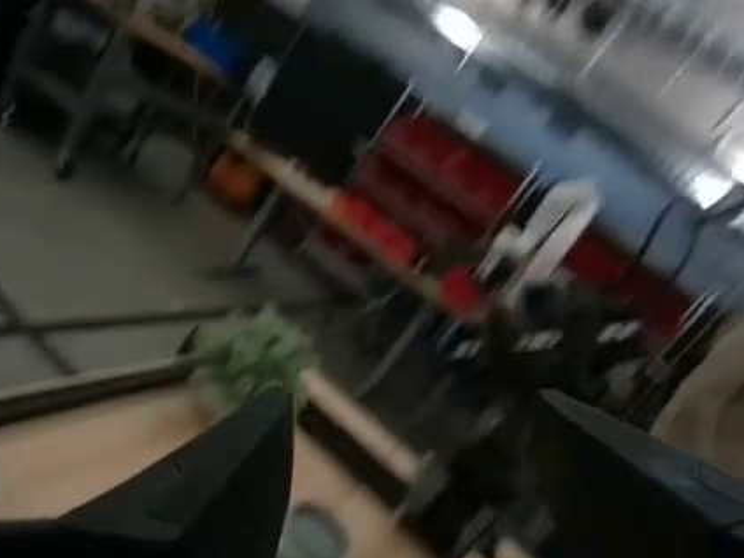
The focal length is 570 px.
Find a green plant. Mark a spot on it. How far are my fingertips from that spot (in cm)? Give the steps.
Where the fingertips would meet: pixel (423, 420), depth ≈ 11.0 cm
Green plant: pixel (255, 353), depth ≈ 64.0 cm
Ahead = object depth − fingertip depth = 64.0 − 11.0 = 53.0 cm
Right of the fingertips ≈ -14.0 cm
Down from the fingertips ≈ 1.7 cm
Distance = √(ahead² + right² + down²) = √(53.0² + (-14.0)² + 1.7²) = 54.8 cm
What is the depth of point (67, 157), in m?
3.514
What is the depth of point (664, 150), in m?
3.832
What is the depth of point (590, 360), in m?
0.508
